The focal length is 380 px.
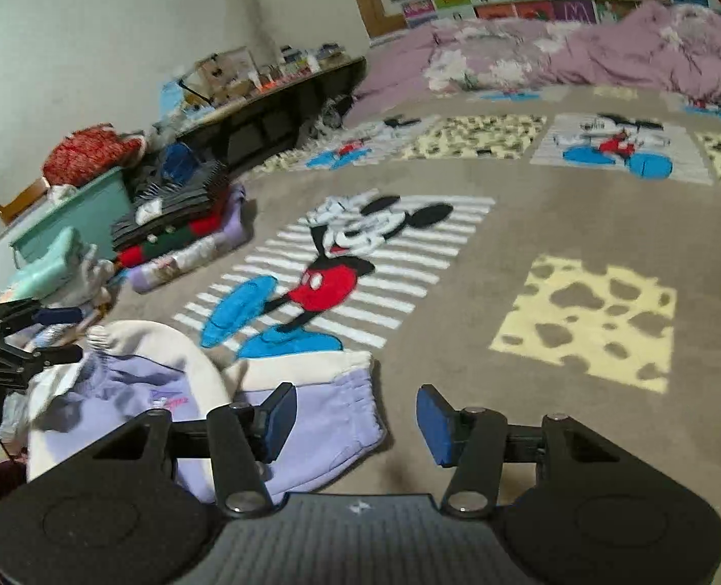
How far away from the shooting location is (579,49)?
2.849ft

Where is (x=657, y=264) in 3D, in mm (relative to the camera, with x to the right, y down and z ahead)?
(277, -29, 274)

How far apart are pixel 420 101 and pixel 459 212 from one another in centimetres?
84.7

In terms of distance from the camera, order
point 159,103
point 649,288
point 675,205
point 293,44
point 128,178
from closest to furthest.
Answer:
point 649,288 → point 675,205 → point 128,178 → point 159,103 → point 293,44

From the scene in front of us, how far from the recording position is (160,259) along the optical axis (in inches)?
21.49

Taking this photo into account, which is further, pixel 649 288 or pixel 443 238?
pixel 443 238

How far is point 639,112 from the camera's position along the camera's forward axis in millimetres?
602

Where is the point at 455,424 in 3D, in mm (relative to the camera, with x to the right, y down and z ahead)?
(25, 35, 94)

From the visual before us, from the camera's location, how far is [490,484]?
0.06 m

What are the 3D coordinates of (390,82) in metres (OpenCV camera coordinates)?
(0.123, -0.854, 1.373)

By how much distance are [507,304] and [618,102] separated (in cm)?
80.4

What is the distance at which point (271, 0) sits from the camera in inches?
65.73

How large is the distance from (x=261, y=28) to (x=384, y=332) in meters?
2.31

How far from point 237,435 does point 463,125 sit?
2.817 feet

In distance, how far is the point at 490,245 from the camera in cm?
37.6

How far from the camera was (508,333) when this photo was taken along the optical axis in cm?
27.9

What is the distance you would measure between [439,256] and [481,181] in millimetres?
192

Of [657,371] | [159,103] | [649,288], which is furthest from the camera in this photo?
[159,103]

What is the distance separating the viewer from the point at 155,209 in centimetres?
50.9

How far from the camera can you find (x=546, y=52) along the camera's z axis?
0.94 m

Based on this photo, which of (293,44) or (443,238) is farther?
(293,44)

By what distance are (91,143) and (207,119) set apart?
45.8 centimetres

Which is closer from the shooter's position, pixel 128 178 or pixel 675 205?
pixel 675 205
